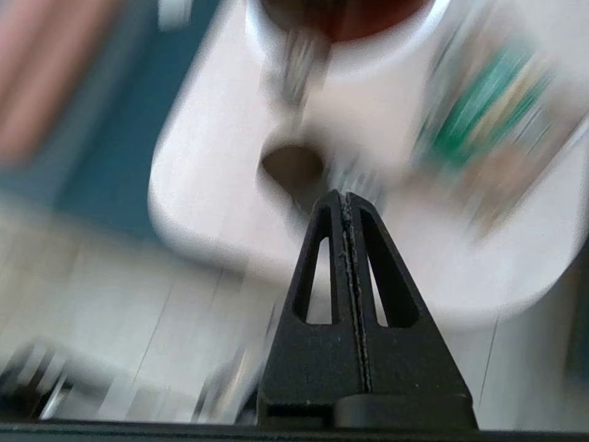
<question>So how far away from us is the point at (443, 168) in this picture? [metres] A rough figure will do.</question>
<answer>0.45</answer>
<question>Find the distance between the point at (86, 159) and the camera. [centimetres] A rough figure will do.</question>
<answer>122</answer>
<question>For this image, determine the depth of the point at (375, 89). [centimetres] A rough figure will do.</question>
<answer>59</answer>
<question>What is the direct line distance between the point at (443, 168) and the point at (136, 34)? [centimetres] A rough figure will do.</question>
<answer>124</answer>
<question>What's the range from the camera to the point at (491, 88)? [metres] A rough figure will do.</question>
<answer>0.43</answer>
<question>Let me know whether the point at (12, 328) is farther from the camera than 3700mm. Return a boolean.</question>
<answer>false</answer>
